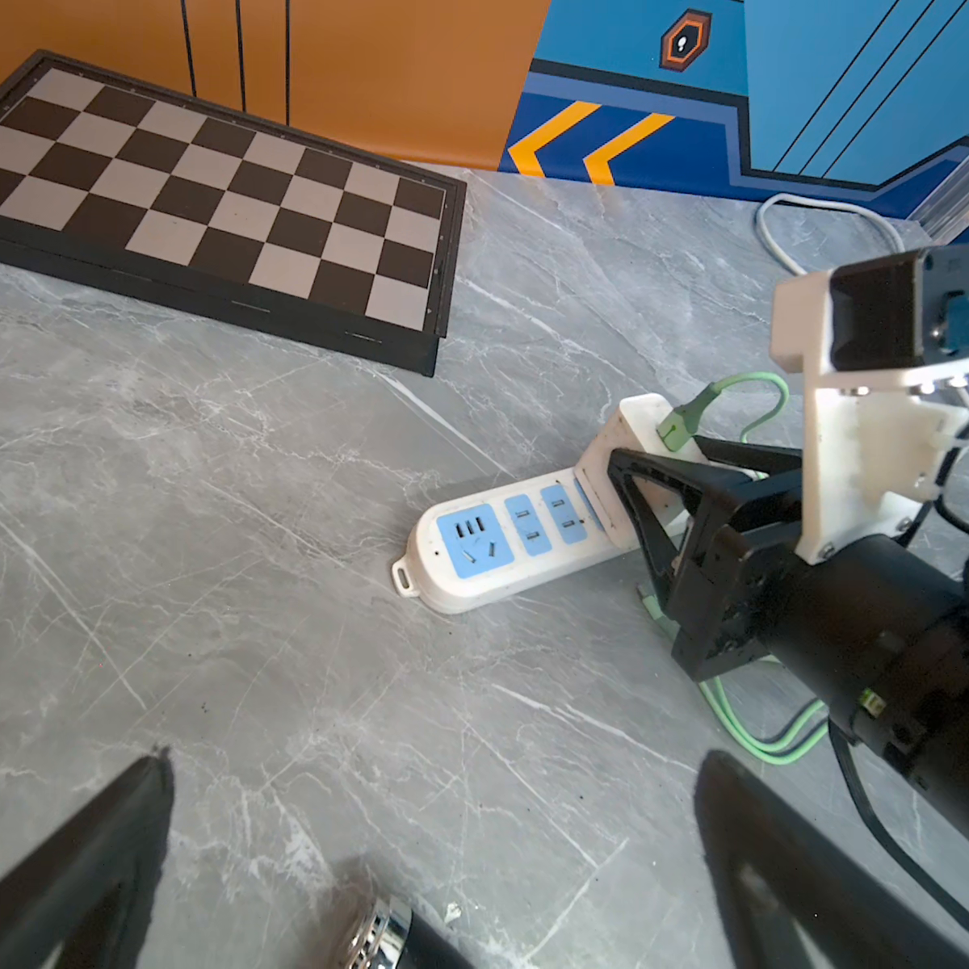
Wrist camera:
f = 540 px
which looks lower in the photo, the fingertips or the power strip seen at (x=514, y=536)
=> the fingertips
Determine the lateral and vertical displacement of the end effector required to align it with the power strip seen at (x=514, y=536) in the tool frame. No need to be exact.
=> right: 4 cm; down: 7 cm
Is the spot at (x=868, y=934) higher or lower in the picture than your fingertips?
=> lower
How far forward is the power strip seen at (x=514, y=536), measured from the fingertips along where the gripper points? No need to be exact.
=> approximately 18 cm
